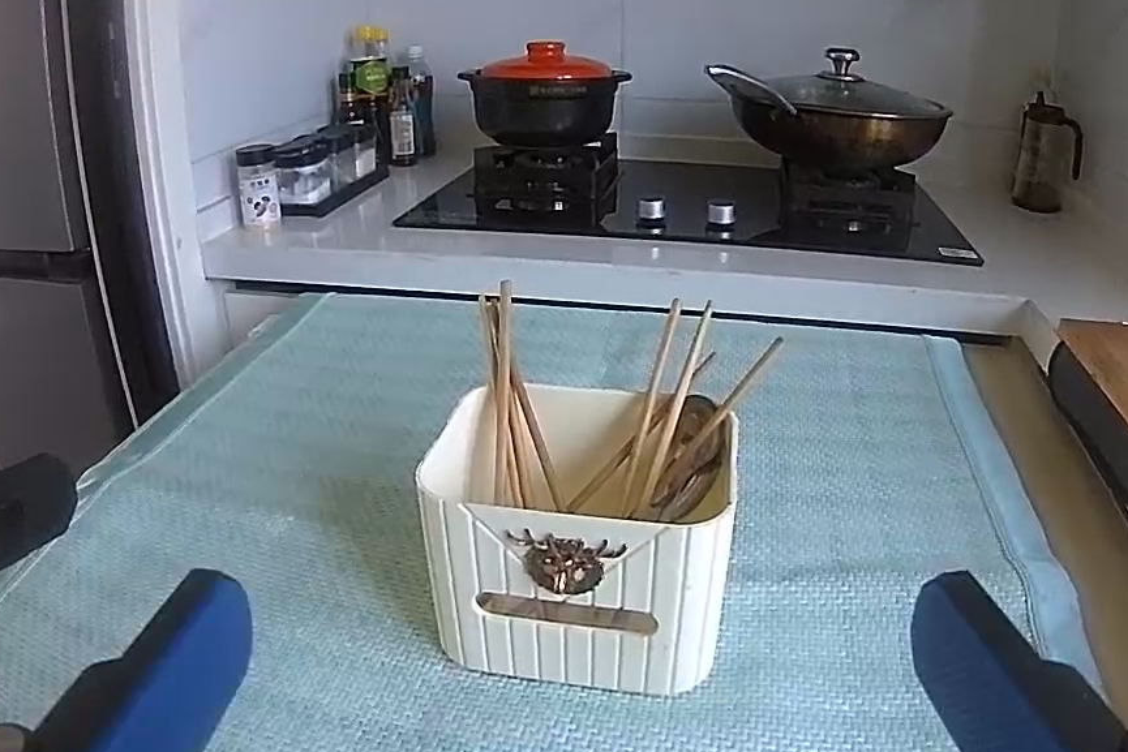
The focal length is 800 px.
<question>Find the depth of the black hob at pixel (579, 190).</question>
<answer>110.8 centimeters</answer>
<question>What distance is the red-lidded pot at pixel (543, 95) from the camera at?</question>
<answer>106.5 centimeters</answer>
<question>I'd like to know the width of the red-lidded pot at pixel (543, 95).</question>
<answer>20.0 centimeters</answer>
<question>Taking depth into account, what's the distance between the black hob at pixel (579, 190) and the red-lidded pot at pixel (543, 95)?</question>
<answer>14.3 centimeters</answer>
